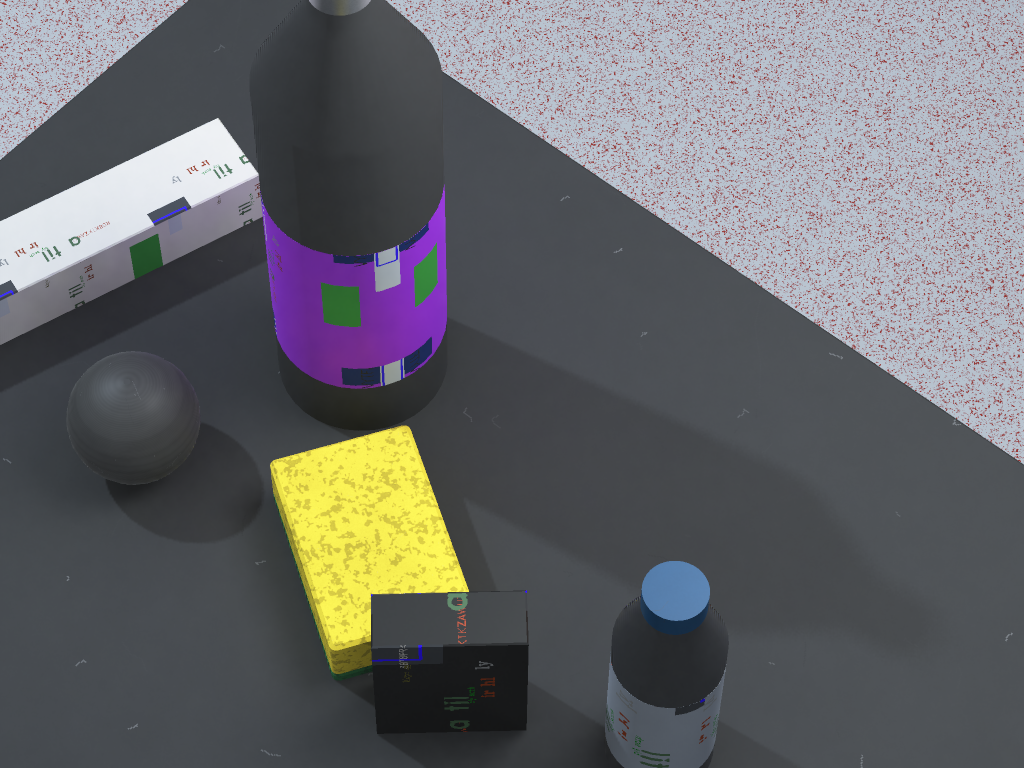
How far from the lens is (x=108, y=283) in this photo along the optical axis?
1.574 metres

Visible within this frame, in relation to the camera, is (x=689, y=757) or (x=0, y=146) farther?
(x=0, y=146)

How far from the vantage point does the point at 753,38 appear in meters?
2.702

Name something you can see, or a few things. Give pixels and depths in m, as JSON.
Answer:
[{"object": "bottle", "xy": [666, 673], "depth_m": 1.331}]

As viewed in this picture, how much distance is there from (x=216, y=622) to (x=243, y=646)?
0.063ft

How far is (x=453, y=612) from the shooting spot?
4.518 ft

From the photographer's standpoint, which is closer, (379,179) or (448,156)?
(379,179)

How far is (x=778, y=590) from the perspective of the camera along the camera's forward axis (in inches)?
58.53

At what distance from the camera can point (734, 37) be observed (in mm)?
2703

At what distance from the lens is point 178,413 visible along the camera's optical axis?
4.847 ft

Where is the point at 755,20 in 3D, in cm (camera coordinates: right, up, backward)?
(22.1, 32.9, -271.4)

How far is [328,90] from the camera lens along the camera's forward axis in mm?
1325

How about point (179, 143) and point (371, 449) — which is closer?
point (371, 449)

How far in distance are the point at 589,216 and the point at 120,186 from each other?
250 mm

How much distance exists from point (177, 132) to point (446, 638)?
40.0cm

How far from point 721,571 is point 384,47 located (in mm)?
336

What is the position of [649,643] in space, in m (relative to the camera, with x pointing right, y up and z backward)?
(0.061, -0.115, -1.326)

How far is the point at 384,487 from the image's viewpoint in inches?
58.15
